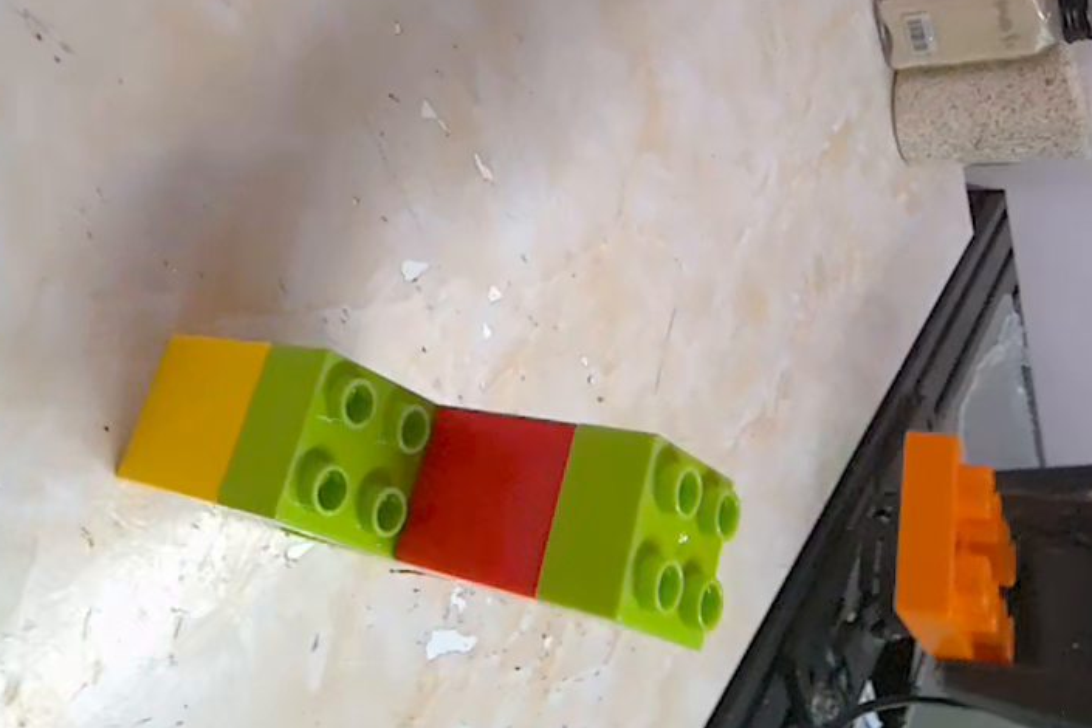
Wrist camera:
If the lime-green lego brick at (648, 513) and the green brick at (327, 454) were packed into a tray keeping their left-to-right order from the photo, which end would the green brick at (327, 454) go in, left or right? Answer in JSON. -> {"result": "left"}
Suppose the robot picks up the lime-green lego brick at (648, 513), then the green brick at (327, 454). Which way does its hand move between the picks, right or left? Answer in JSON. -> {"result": "left"}
